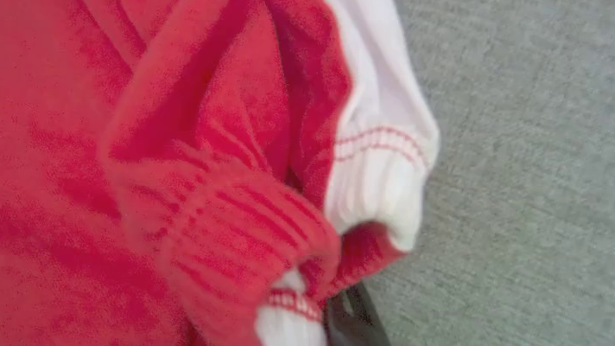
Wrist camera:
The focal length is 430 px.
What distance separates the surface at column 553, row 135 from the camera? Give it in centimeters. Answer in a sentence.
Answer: The depth of the surface at column 553, row 135 is 9.7 cm.
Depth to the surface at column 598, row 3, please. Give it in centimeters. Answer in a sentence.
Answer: Seen from the camera, the surface at column 598, row 3 lies at a depth of 10.1 cm.
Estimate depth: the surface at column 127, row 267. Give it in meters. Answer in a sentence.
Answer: Looking through the camera, the surface at column 127, row 267 is about 0.107 m away.
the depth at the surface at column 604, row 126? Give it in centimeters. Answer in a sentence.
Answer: From the viewpoint of this photo, the surface at column 604, row 126 is 9.6 cm away.
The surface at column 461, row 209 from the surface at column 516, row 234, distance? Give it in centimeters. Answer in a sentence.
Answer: Taking depth into account, the surface at column 461, row 209 and the surface at column 516, row 234 are 1.3 cm apart.
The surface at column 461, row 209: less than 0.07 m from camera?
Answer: No.
